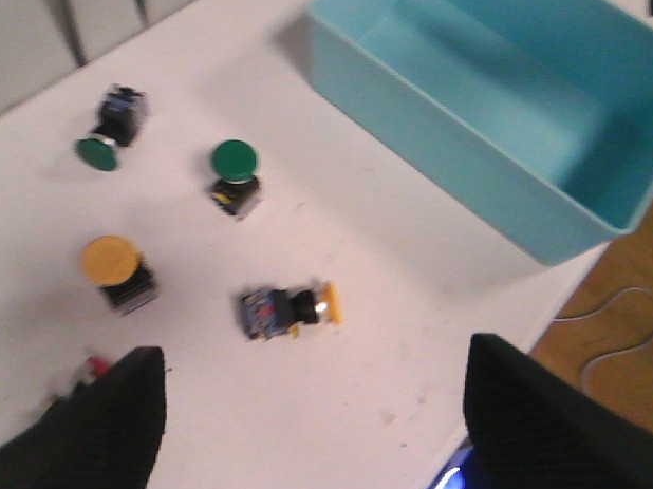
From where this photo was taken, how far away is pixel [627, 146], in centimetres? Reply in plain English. Relative to the camera, pixel [627, 146] sits at a depth of 53.8 centimetres.
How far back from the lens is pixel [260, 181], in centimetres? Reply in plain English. Looking through the camera, pixel [260, 181] is about 47.9 centimetres away.
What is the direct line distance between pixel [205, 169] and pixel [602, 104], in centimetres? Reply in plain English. Pixel [602, 104] lies at a distance from pixel [205, 169] of about 42.6 centimetres.
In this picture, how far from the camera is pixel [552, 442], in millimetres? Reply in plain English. The depth of pixel [552, 442] is 78 millimetres.
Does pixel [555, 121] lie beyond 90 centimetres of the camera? no
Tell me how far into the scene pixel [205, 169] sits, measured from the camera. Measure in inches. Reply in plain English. The depth of pixel [205, 169] is 18.7 inches.
